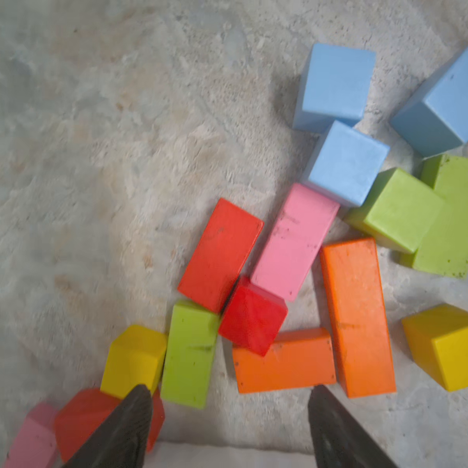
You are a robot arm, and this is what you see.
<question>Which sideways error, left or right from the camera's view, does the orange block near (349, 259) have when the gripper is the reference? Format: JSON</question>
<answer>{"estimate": "right"}</answer>
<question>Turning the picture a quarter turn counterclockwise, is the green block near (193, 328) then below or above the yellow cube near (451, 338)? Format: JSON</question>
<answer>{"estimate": "below"}</answer>
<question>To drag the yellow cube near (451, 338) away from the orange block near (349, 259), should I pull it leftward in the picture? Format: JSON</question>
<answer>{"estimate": "no"}</answer>
